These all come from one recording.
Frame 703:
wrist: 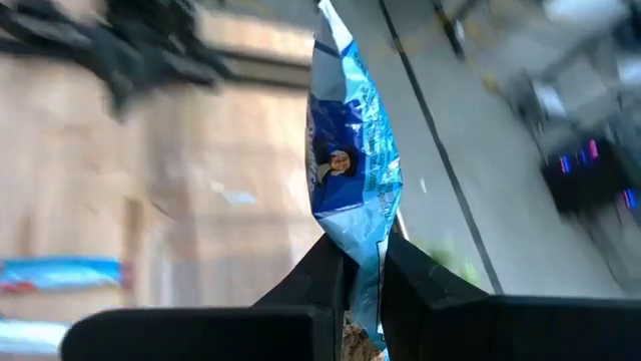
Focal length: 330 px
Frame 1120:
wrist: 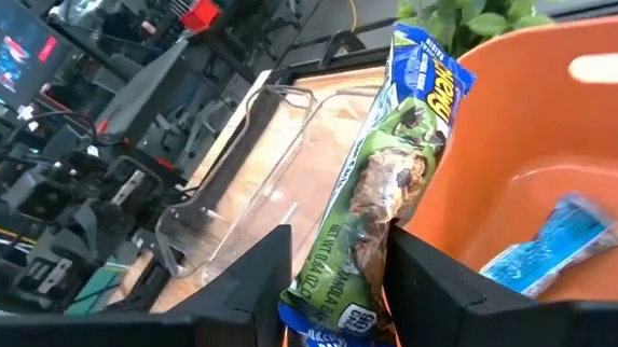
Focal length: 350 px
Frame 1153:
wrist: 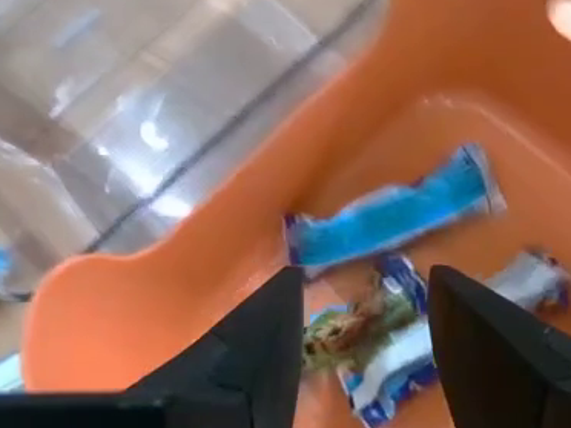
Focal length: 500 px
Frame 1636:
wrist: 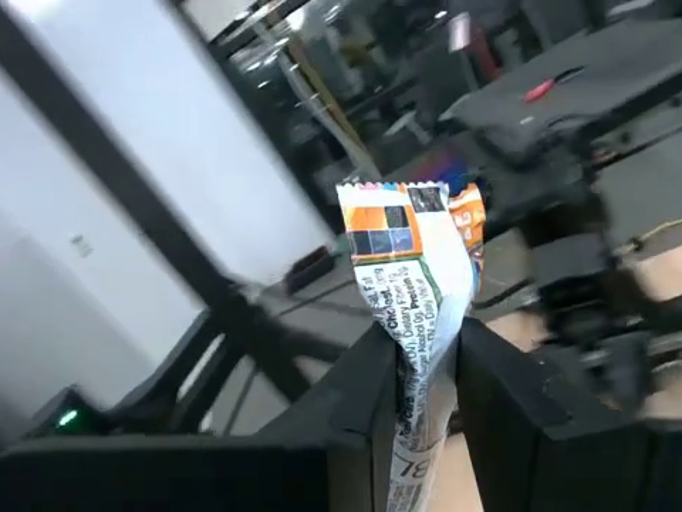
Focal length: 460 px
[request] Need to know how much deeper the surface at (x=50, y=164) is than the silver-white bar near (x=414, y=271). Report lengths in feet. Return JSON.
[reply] {"value_ft": 8.0}
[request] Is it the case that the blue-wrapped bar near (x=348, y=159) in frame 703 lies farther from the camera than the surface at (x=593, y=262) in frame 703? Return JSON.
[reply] {"value": false}
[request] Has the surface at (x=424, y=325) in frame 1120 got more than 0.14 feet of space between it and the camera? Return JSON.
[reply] {"value": true}
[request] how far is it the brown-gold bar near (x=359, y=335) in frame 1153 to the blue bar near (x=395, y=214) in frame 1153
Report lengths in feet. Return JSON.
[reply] {"value_ft": 0.2}
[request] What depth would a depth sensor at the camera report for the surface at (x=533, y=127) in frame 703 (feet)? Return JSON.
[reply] {"value_ft": 9.2}
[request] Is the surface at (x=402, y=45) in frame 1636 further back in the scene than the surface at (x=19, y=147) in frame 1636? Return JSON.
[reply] {"value": true}
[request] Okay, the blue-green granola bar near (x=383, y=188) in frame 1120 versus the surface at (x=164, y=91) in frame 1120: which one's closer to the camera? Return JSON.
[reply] {"value": "blue-green granola bar near (x=383, y=188) in frame 1120"}
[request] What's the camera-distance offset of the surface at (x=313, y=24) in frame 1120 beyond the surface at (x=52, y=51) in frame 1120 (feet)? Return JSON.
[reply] {"value_ft": 7.3}
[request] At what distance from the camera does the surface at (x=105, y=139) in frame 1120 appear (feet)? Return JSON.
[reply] {"value_ft": 2.3}
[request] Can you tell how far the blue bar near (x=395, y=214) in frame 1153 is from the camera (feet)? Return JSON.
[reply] {"value_ft": 0.9}
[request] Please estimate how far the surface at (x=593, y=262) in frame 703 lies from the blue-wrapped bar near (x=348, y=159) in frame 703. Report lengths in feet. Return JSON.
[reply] {"value_ft": 9.7}
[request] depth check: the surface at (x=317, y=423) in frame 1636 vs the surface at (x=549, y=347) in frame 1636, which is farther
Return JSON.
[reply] {"value": "surface at (x=549, y=347) in frame 1636"}
